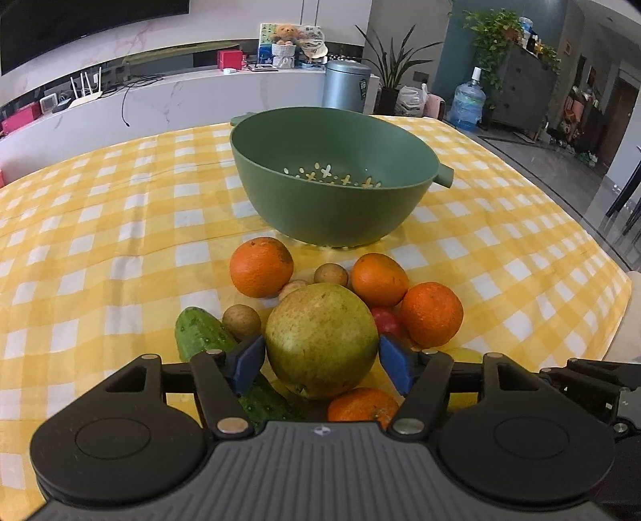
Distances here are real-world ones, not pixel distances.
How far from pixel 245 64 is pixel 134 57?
698 mm

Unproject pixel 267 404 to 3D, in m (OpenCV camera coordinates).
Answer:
(-0.027, 0.067, 0.134)

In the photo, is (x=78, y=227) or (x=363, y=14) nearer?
(x=78, y=227)

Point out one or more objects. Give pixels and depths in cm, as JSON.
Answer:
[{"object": "big green pear-like fruit", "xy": [321, 341], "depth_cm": 13.7}, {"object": "grey bin", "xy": [347, 84], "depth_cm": 138.6}, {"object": "empty green colander bowl", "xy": [321, 209], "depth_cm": 20.9}, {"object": "cucumber", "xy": [204, 333], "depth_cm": 15.6}]

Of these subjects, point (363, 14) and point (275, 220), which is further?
point (363, 14)

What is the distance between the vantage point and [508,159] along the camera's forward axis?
6.081 ft

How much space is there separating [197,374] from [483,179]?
51.3 centimetres

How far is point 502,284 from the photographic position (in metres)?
0.266

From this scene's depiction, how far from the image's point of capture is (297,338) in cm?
13.8

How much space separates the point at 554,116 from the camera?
2967 mm

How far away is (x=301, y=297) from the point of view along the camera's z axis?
0.153 meters

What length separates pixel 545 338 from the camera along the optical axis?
220 millimetres

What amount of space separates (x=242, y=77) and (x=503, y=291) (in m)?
1.627

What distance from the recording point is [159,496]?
0.036 meters

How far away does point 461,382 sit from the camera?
3.56 inches

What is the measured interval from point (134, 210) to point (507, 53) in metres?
2.973

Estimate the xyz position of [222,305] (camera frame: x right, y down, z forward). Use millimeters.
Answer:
(-73, 28, 212)

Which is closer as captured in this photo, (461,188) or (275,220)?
(275,220)
